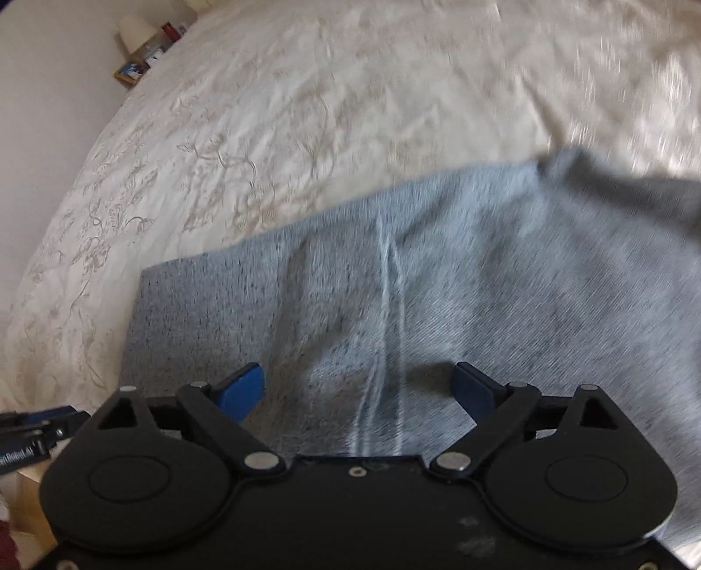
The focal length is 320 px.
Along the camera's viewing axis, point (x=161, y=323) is 9.1 inches out.
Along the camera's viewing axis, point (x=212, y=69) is 20.6 inches out.
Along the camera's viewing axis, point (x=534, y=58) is 9.3 inches out.
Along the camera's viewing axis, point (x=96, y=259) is 14.2 inches out.
